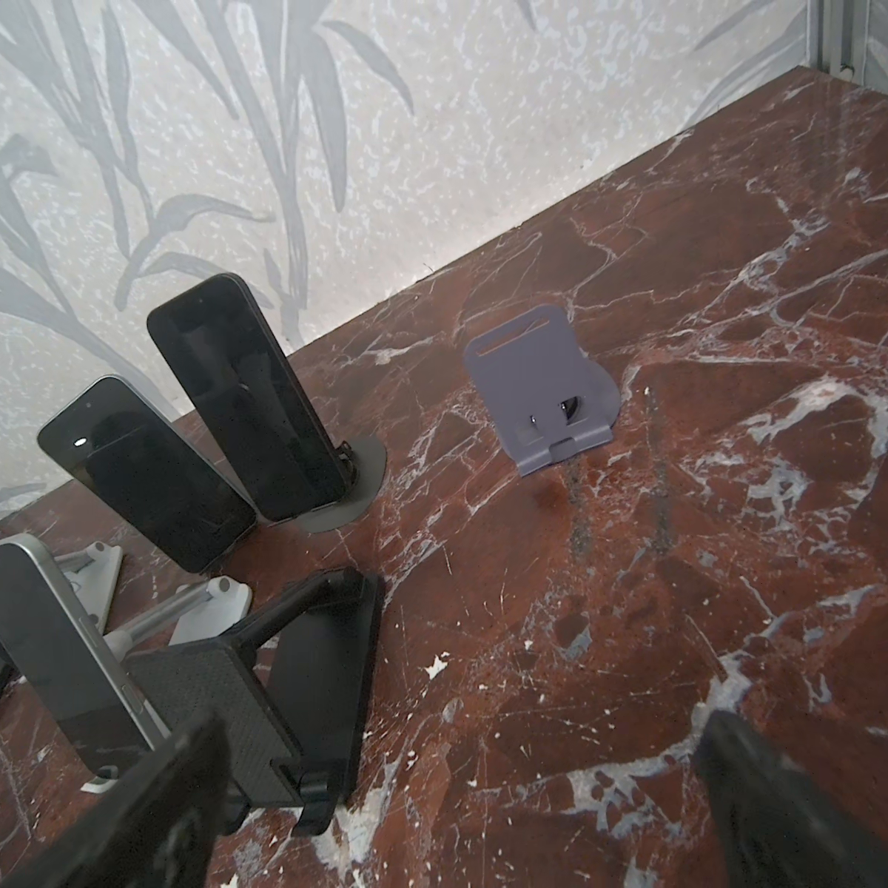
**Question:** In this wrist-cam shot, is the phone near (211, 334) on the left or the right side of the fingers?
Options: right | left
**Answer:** left

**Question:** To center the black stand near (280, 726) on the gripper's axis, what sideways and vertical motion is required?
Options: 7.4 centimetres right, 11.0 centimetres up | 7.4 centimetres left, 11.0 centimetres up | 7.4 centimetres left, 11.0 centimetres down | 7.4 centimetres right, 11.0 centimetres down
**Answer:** 7.4 centimetres left, 11.0 centimetres down

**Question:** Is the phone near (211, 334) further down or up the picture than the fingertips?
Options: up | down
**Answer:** up

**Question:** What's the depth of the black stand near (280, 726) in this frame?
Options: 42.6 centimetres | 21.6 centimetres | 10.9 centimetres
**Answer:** 21.6 centimetres

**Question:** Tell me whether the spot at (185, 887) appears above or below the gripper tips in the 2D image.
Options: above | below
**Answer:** below

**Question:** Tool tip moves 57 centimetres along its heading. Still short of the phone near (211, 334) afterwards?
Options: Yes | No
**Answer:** No

